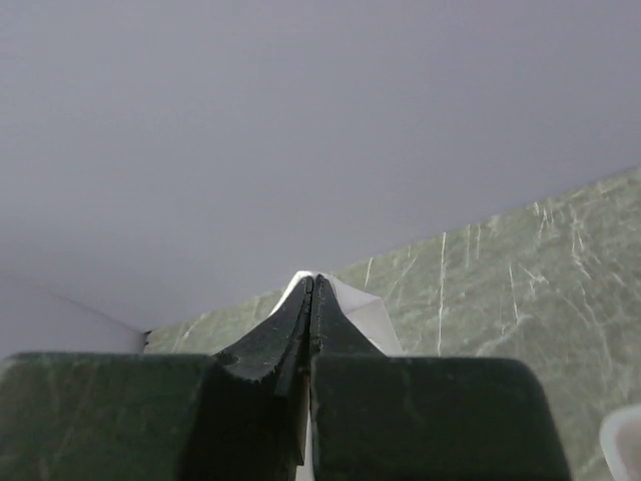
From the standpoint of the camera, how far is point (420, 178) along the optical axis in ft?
2.033

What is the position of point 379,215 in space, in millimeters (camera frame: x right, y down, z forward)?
(88, -40, 692)

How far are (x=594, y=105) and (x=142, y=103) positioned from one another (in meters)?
0.590

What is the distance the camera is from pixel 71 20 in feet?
1.342

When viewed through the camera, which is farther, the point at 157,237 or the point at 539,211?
the point at 157,237

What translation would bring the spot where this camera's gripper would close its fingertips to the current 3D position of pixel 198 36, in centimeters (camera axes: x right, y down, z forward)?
(-13.7, -23.9, 27.8)

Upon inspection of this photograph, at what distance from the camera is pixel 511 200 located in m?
0.677

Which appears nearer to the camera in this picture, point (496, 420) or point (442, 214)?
point (496, 420)

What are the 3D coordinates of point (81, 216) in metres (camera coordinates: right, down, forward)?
(-0.420, -0.037, 0.663)

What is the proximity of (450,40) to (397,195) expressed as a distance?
0.860 feet

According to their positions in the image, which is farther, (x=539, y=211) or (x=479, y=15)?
(x=539, y=211)

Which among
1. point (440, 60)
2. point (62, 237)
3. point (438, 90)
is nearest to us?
point (440, 60)

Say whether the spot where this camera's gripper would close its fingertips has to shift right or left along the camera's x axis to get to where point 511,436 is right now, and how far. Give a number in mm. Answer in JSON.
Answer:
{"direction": "right", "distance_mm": 19}

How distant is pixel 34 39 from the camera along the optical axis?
0.423 m

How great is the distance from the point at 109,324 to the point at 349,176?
759mm

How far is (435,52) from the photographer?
0.451 meters

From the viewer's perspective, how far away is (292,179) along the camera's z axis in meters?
0.610

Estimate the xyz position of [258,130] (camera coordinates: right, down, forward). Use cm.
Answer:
(-9.4, -14.6, 53.2)

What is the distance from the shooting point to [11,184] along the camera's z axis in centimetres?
59.8

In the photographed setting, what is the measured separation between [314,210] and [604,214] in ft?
1.490

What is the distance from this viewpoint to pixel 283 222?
69.4cm

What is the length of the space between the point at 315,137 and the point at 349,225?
20.9 centimetres

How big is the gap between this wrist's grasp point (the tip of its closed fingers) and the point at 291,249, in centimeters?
61.3

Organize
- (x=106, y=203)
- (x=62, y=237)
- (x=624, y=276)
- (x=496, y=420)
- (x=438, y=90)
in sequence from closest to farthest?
(x=496, y=420), (x=438, y=90), (x=624, y=276), (x=106, y=203), (x=62, y=237)

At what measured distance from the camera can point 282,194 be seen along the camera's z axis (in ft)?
2.091

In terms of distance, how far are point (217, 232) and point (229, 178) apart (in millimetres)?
145

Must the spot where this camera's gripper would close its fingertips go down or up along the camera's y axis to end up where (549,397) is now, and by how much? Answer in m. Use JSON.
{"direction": "down", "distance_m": 0.192}
